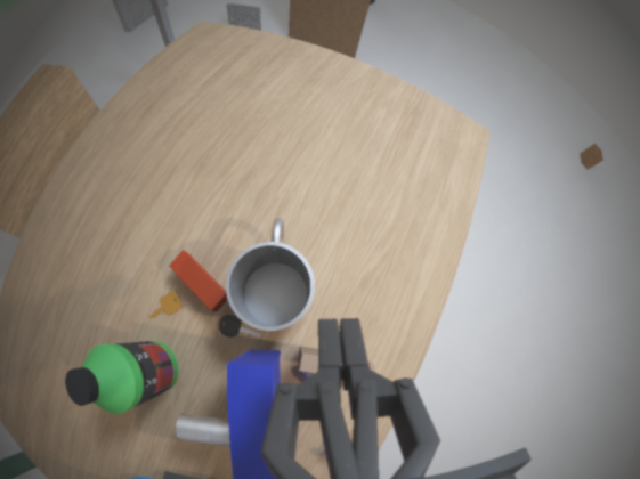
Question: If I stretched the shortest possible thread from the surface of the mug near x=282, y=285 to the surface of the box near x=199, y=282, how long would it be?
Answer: About 1.3 cm.

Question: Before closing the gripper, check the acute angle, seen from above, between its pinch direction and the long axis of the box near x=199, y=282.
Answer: About 41 deg.

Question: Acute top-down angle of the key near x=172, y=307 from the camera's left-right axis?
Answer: About 32 deg.

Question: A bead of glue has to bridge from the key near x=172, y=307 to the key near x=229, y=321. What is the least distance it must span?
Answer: About 5.3 cm.

